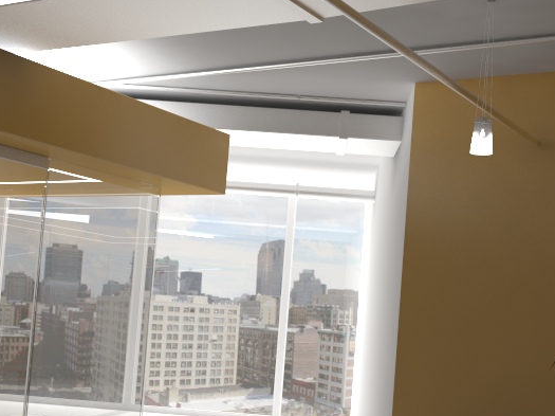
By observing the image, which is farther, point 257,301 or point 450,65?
point 257,301

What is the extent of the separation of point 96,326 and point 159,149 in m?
1.96

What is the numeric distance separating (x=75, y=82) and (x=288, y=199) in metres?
9.59

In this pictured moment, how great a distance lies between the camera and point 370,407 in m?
12.8

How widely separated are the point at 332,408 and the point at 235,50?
9.89m

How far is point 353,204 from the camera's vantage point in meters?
18.1

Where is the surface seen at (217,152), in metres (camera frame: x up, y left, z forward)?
(0.62, 0.69, 10.76)

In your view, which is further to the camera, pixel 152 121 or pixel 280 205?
pixel 280 205

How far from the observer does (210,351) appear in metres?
17.8

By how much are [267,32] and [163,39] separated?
3.70 feet

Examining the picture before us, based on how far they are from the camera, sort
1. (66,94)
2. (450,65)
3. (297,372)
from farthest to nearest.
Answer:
(297,372) > (450,65) > (66,94)

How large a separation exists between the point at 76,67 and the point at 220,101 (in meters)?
1.88

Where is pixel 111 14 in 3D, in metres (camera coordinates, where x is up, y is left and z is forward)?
(1.44, 1.24, 7.11)

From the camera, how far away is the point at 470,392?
9266 millimetres

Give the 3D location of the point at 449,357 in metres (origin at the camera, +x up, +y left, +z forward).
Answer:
(-1.51, -1.75, 9.43)

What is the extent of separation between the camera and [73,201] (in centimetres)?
949

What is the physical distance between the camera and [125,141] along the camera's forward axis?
371 inches

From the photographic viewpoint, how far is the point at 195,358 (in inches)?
701

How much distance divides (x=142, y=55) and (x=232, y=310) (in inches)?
347

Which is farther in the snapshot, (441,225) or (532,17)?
(441,225)

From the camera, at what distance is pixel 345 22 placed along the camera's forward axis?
836cm

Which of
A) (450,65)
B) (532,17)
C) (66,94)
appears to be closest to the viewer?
(532,17)

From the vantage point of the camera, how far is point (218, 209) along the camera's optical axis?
59.6 feet
